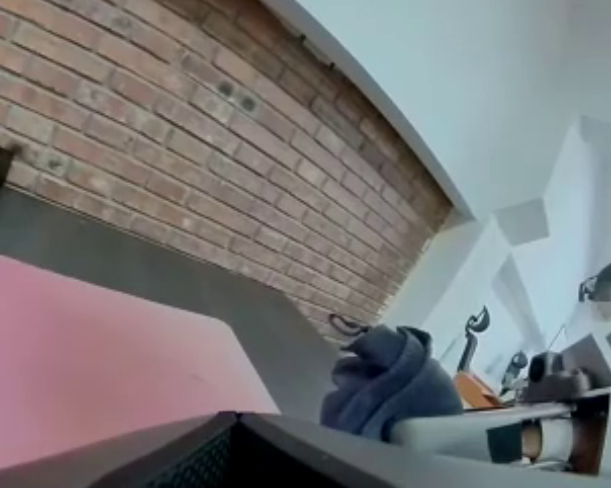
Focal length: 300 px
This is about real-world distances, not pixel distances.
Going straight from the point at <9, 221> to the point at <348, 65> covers 0.863 metres.
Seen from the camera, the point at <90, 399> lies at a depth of 0.232 metres.
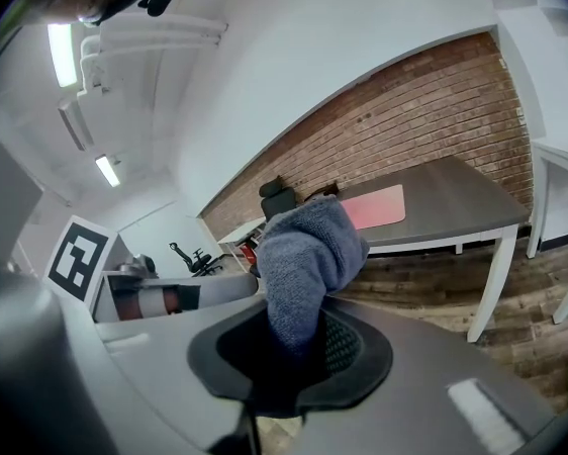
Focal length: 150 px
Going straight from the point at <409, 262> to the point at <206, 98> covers 2.864 metres.
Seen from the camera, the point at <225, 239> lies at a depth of 2.161 metres.
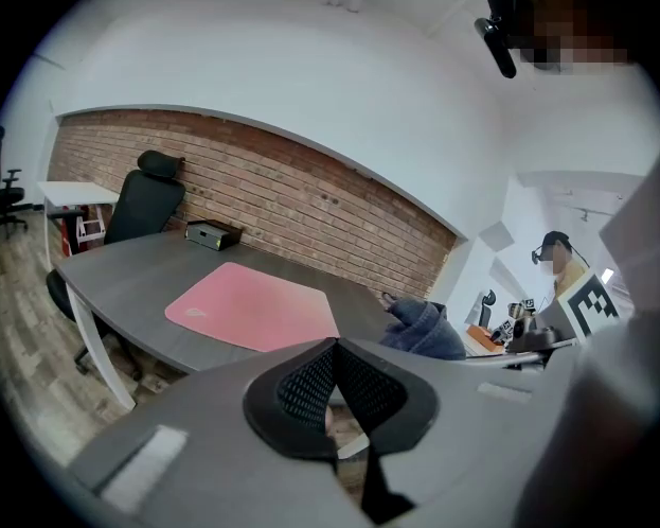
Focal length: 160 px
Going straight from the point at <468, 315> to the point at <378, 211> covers 1.357 metres.
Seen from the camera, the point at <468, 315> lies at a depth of 1.221 metres.
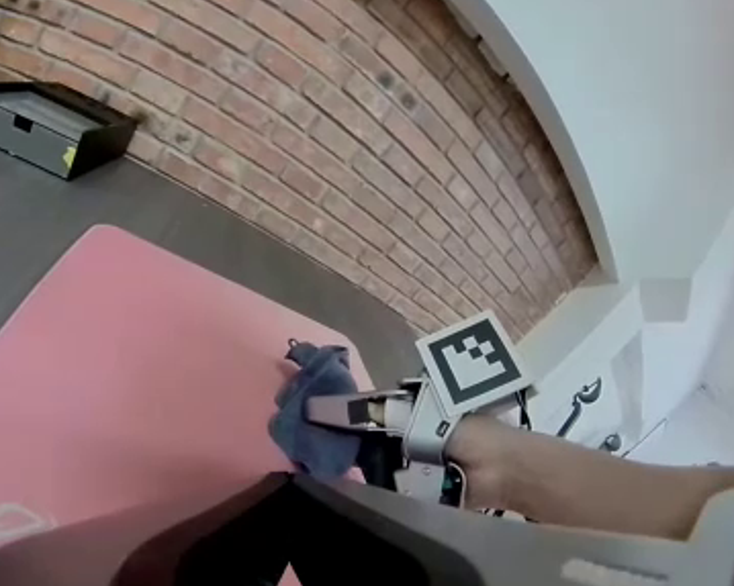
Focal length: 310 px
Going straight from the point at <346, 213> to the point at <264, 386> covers 0.562 metres.
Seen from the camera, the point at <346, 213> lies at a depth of 0.771 metres.
